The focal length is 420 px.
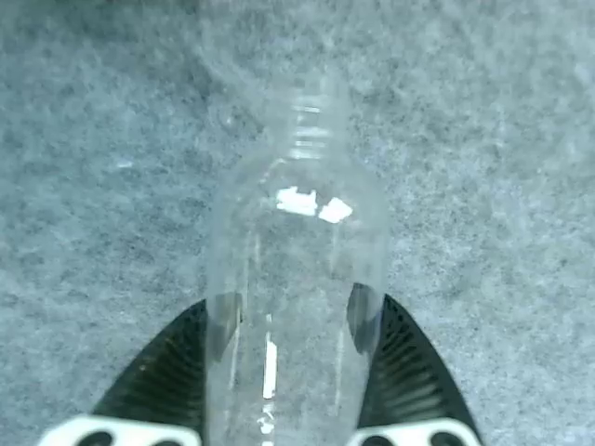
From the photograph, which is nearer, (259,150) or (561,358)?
(259,150)

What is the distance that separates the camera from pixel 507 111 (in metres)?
0.139

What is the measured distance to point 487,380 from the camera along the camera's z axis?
15.4 centimetres

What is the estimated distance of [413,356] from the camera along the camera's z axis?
0.310ft

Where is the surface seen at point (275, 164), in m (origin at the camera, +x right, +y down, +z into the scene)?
(-0.010, -0.018, 0.128)

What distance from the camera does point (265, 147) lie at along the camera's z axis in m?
0.132

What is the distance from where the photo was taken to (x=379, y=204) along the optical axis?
0.139m

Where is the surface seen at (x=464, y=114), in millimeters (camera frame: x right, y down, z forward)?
(51, -36, 138)

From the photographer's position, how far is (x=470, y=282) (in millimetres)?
147

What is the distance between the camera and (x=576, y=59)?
0.138m

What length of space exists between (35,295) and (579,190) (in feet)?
0.610

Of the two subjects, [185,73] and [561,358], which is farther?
[561,358]

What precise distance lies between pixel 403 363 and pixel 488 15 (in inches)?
4.40

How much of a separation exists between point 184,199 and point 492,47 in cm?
11.1

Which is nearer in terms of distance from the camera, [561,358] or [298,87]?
[298,87]

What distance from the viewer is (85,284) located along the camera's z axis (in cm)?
13.8

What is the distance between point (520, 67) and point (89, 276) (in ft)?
0.512

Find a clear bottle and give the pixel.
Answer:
(297,233)
